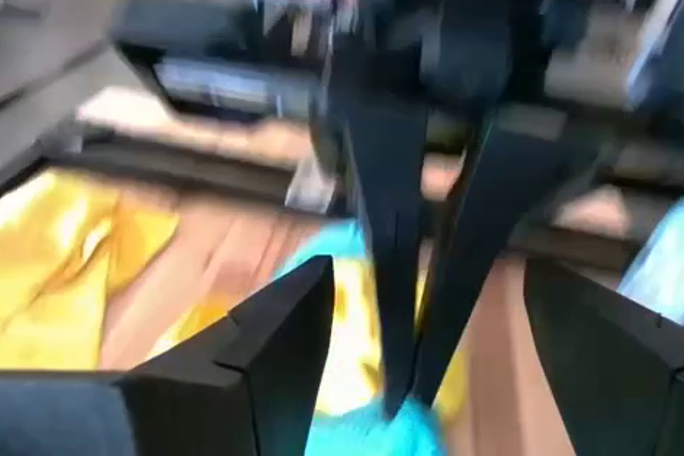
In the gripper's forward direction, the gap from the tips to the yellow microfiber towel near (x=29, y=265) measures 26.0 cm.
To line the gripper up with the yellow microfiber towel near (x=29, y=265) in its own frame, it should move 32.4 cm to the left and 13.5 cm down.
